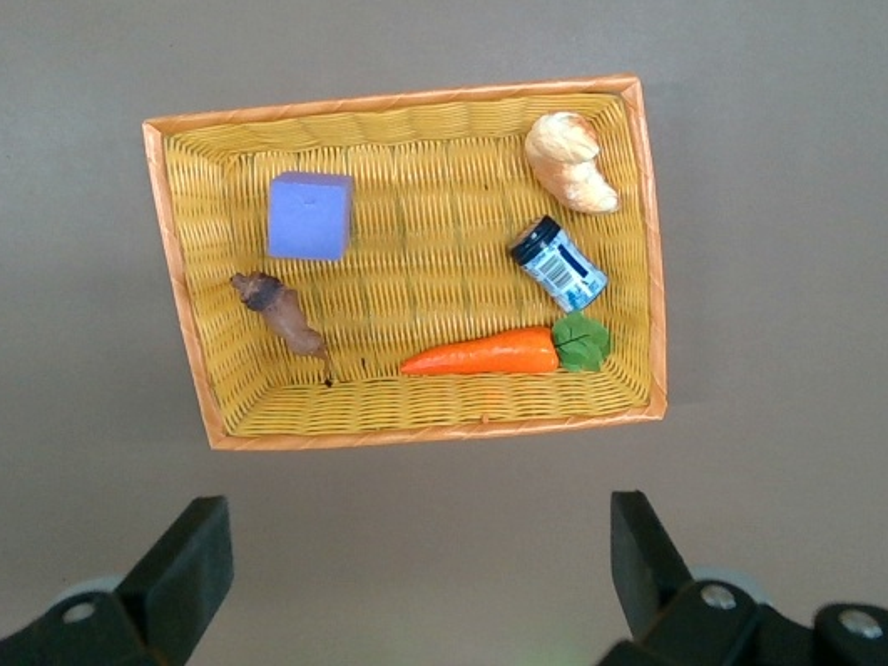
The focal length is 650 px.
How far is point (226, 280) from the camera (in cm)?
56.3
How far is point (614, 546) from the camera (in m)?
0.14
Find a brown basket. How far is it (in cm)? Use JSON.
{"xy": [425, 276], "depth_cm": 58.2}
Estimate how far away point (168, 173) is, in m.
0.51
